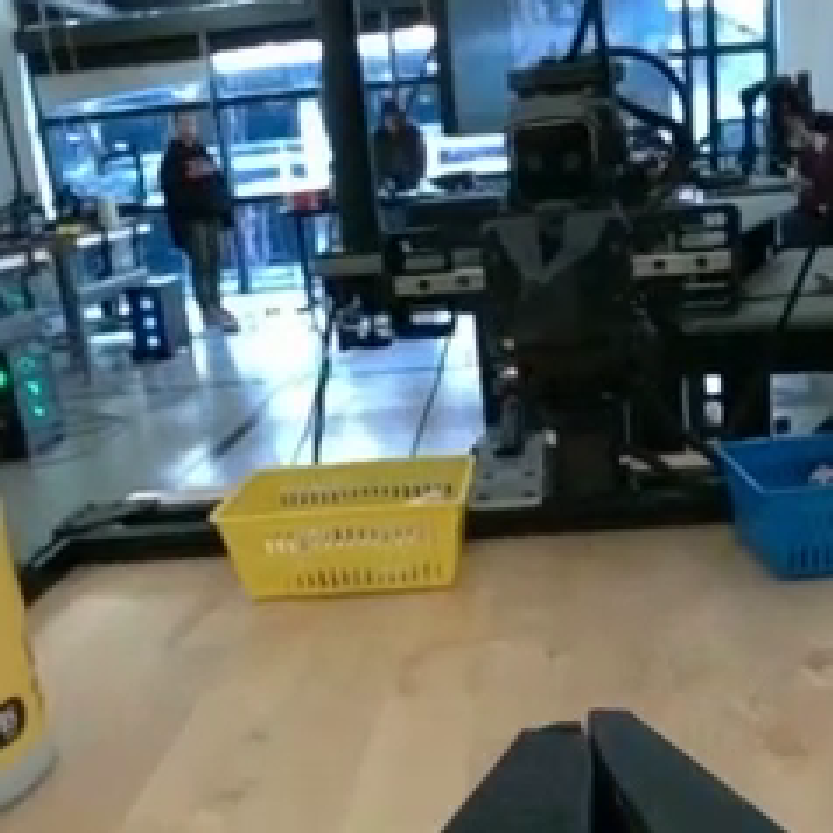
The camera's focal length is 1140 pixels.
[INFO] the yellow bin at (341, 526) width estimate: 5.6 inches
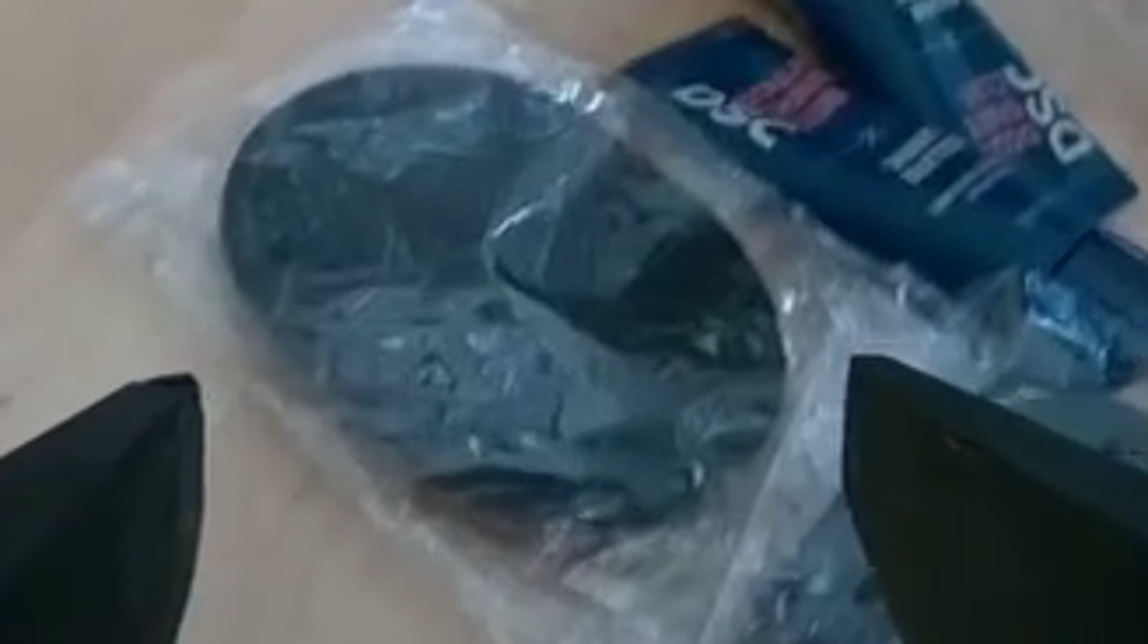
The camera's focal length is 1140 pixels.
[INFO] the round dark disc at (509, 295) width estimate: 3.8 inches
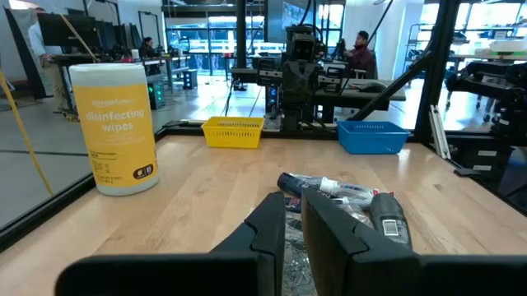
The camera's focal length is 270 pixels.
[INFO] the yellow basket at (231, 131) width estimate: 5.5 inches
